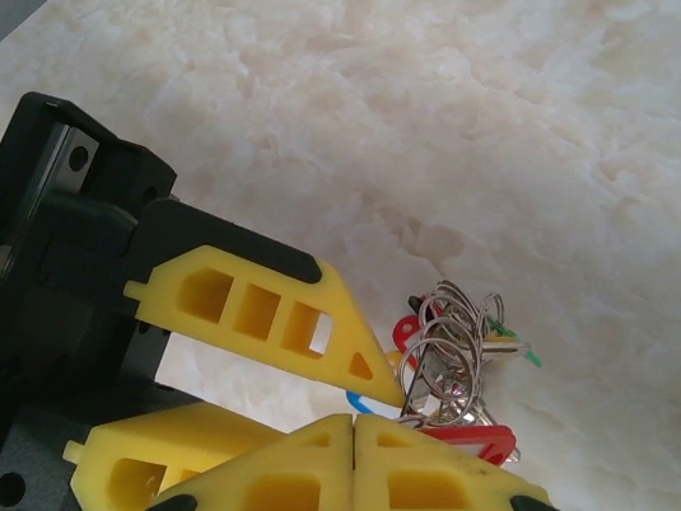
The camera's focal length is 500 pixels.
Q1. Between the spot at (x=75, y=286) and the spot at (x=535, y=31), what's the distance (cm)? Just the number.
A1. 33.9

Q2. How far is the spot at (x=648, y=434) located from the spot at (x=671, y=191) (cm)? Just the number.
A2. 13.1

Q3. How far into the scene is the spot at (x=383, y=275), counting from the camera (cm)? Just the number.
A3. 30.1

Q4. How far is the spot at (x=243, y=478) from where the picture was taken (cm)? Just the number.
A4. 7.0

